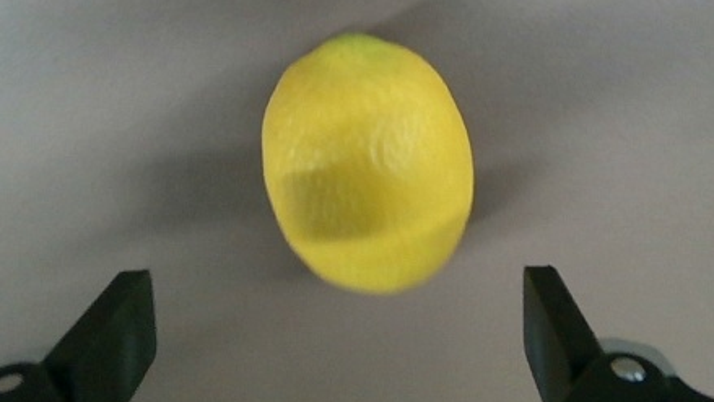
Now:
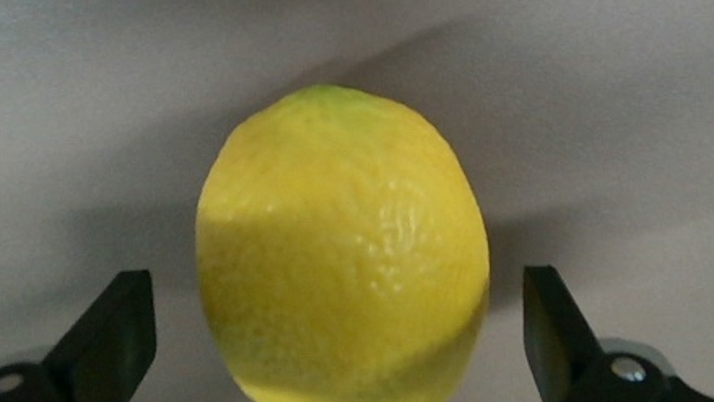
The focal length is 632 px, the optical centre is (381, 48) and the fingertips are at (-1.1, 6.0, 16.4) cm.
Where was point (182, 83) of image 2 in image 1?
[237, 46]
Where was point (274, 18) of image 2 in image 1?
out of view
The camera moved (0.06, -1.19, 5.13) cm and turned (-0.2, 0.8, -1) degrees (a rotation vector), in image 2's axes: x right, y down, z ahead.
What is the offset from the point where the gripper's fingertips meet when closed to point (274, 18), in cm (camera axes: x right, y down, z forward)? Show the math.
In image 1: out of view, so can't triangulate
Estimated depth ≈ 15.7 cm
Right of the camera = (x − centre x) × depth / focal length = (274 − 381) × 15.7 / 632 = -2.7 cm
Down from the camera = (y − centre y) × depth / focal length = (18 − 48) × 15.7 / 632 = -0.7 cm
Offset = (right, down, depth) − fingertips = (-2.7, -0.7, 15.7) − (-1.1, 6.0, 16.4) = (-1.6, -6.7, -0.7) cm
Between the fingers? no
